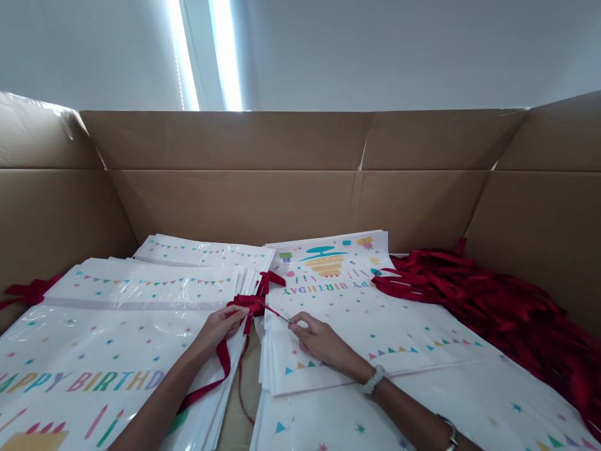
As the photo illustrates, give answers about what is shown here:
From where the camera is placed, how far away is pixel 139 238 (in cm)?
64.0

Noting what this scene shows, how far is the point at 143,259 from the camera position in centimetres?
56.7

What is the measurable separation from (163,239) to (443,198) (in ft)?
2.89

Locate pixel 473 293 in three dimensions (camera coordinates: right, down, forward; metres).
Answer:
(0.414, 0.216, 0.480)

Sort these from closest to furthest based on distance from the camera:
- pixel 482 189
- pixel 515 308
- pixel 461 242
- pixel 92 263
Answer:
pixel 515 308, pixel 92 263, pixel 482 189, pixel 461 242

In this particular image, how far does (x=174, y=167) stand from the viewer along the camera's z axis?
545mm

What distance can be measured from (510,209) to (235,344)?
2.779ft

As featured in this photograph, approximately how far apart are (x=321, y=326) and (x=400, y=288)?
0.32 metres

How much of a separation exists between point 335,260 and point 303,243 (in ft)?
0.45

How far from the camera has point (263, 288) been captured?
51.7 cm

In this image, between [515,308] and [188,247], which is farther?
[188,247]

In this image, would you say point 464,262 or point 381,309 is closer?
point 381,309

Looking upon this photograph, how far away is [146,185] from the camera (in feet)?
1.84

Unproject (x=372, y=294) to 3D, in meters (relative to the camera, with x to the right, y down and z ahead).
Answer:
(0.192, 0.248, 0.530)

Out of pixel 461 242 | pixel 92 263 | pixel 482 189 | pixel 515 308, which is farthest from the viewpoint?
pixel 461 242

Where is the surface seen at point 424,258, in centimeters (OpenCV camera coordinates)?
(37.6, 13.6, 60.7)

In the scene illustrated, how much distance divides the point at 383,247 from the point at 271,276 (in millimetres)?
387

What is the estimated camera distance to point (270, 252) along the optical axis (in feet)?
1.96

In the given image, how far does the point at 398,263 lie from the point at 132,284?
0.77 metres

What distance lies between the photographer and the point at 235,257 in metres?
0.58

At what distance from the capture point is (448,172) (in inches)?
22.21

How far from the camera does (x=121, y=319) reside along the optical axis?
0.41 meters

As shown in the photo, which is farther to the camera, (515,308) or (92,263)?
(92,263)
